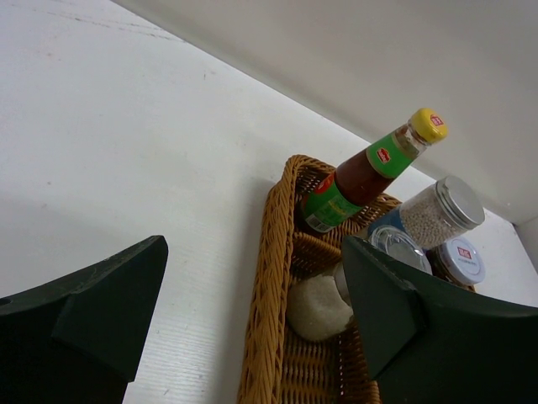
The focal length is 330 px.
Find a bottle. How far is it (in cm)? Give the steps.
Pixel: (359, 180)
Opposite edges: (354, 155), (384, 189)
Size in pixels = √((384 − 354)² + (189 − 155)²) = 45 px
True size ≈ 4.6 cm
Depth = focal length × true size / size in pixels = 330 × 4.6 / 45 = 33.7 cm
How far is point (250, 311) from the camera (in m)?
0.315
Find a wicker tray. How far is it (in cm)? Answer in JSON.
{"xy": [288, 369], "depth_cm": 29.9}
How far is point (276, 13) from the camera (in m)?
0.509
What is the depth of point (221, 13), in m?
0.518
